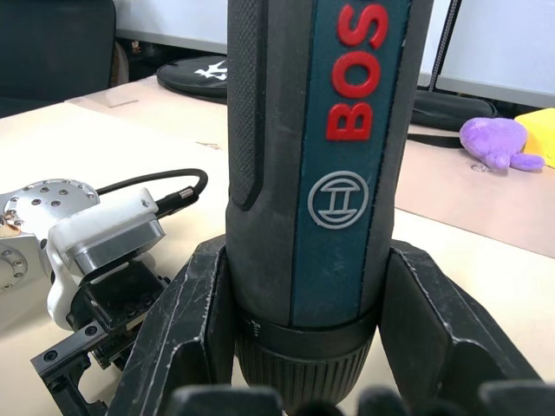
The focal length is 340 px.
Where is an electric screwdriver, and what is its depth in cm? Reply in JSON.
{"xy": [323, 73], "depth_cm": 5.7}
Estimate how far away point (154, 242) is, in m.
0.164
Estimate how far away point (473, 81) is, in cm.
72.9
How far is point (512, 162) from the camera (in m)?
0.433
